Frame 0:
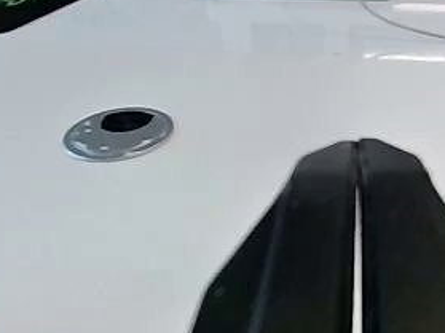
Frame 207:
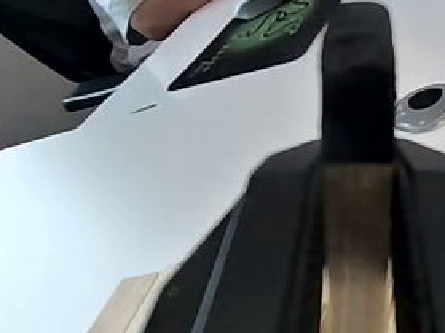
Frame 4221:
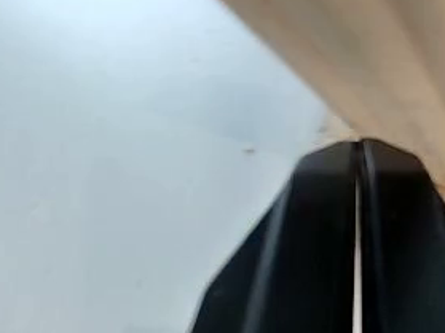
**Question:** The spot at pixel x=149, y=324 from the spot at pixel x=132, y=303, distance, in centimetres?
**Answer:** Around 1.1 centimeters.

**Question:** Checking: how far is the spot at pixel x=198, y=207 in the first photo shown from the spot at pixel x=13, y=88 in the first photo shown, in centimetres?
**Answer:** Around 20.0 centimeters.

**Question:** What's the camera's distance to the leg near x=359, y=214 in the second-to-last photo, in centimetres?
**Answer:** Around 8.4 centimeters.

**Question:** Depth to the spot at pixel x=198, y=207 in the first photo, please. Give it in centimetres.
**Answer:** Around 24.0 centimeters.

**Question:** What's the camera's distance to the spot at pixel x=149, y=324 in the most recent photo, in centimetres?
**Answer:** Around 18.4 centimeters.

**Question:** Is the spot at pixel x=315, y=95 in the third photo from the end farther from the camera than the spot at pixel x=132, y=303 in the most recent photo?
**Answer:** Yes.

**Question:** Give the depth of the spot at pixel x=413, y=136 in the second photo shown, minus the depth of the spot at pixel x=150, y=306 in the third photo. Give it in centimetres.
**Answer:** 14.2 centimeters.

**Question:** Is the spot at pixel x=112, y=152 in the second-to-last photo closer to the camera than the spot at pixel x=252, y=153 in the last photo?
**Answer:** No.

